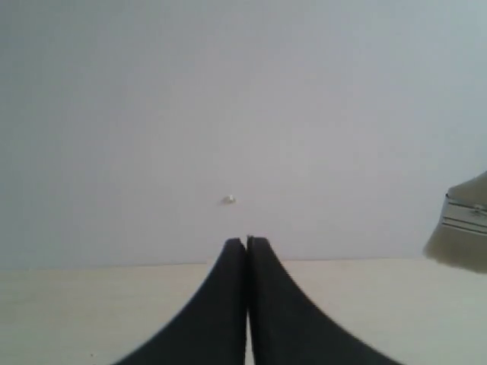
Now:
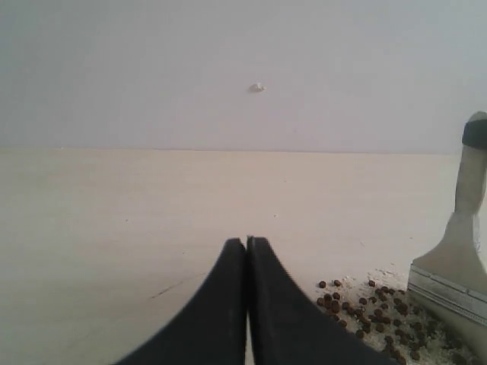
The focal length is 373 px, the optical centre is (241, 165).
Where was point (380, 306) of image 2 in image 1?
out of view
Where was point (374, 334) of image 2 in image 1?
out of view
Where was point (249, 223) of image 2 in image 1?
hidden
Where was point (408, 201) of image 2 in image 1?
[380, 317]
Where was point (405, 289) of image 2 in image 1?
out of view
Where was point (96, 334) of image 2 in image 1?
out of view
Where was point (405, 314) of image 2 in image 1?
out of view
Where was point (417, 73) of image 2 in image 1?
[373, 188]
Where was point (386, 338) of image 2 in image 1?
out of view
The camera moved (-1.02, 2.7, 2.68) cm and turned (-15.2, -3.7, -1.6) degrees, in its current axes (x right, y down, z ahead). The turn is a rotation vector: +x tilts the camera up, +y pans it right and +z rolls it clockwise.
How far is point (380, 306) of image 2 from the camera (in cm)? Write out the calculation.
In image 1: out of view, so can't triangulate
Estimated depth ≈ 38.8 cm
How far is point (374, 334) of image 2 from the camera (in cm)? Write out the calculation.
In image 1: out of view, so can't triangulate
Estimated depth ≈ 35.7 cm
